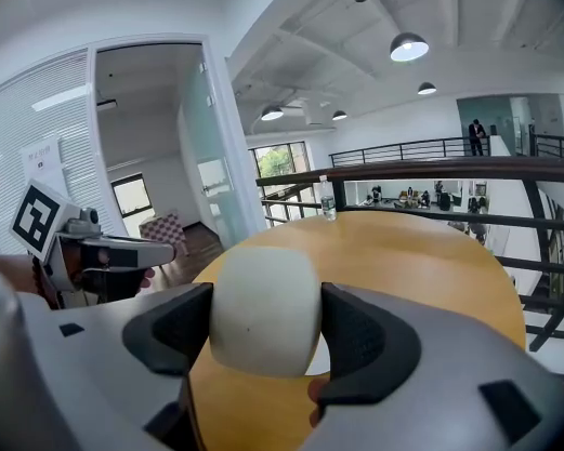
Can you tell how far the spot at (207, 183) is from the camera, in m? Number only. 1.78
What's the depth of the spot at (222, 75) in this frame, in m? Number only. 0.97
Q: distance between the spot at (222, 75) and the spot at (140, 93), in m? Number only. 2.72
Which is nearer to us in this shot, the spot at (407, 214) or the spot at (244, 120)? spot at (407, 214)
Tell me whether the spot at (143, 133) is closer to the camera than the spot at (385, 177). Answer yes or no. no
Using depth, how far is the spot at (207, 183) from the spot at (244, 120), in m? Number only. 3.19
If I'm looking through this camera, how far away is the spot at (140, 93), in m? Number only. 1.86
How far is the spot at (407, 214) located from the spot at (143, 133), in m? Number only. 4.62
